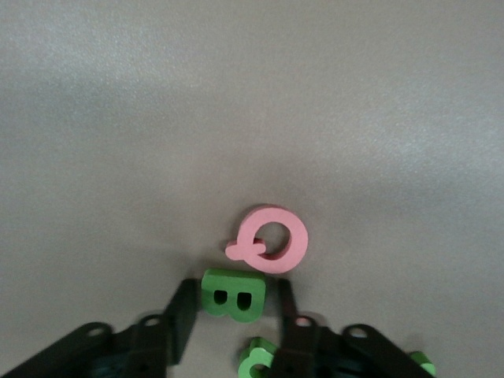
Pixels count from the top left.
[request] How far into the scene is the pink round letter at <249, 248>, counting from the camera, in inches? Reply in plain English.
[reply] The estimated depth of the pink round letter at <249, 248> from the camera is 5.6 in.
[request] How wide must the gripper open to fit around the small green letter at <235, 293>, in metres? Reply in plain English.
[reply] In reality, the small green letter at <235, 293> is 0.031 m wide.
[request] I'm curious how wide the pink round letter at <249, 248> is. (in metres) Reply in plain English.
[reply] A grasp on the pink round letter at <249, 248> requires a jaw opening of about 0.032 m.
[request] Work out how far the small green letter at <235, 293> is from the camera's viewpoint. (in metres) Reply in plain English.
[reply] The small green letter at <235, 293> appears at a camera distance of 0.147 m.
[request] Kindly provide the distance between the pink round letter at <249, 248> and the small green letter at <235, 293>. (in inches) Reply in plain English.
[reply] A straight line from the pink round letter at <249, 248> to the small green letter at <235, 293> would be 0.9 in long.
